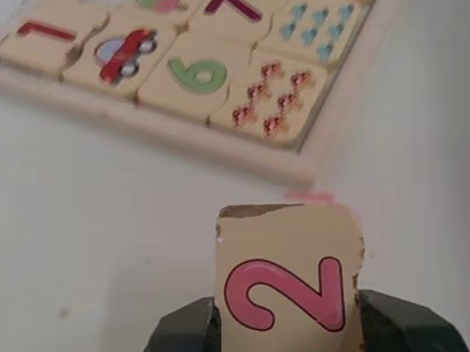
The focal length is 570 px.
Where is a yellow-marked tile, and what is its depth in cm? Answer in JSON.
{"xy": [272, 102], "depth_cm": 17.6}
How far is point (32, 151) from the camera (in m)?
0.172
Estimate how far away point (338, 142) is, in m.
0.172
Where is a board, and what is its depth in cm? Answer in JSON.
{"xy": [212, 32], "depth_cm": 19.2}
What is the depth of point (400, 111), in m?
0.179
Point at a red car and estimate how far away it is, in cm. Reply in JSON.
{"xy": [118, 53], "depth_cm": 18.8}
